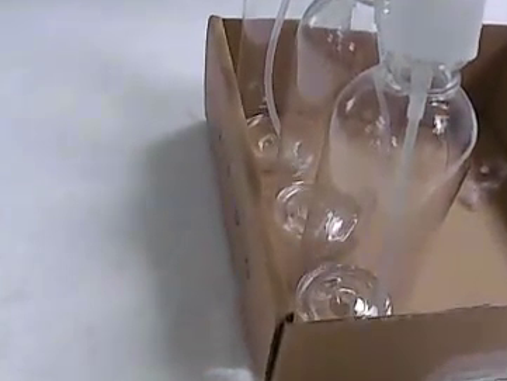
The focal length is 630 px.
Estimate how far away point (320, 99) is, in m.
0.226
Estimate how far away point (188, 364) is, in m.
0.215
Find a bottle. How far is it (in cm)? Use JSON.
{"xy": [403, 121], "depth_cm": 17.0}
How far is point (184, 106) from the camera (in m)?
0.298
